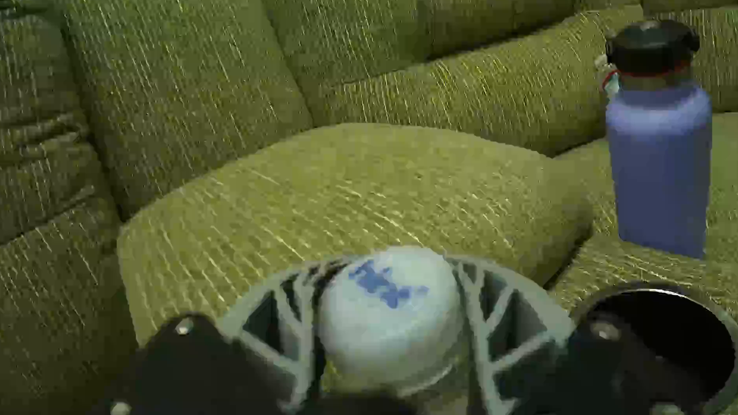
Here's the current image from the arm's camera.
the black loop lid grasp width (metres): 0.057
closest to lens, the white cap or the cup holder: white cap
